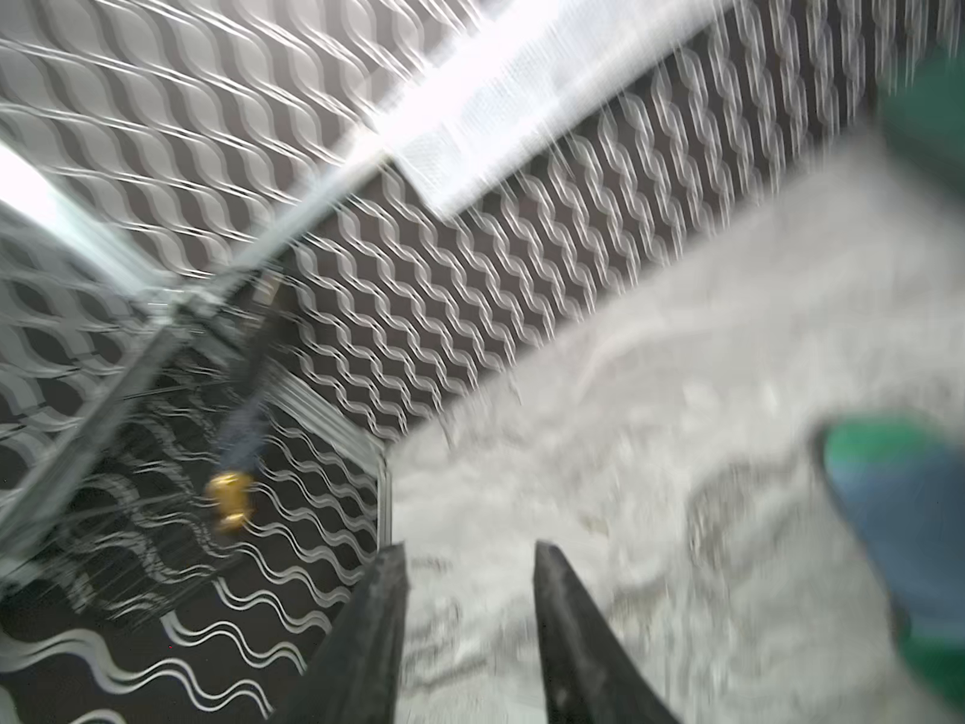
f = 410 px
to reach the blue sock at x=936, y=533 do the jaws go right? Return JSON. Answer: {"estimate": true}
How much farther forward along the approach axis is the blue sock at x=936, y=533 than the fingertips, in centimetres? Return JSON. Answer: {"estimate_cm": 14.5}
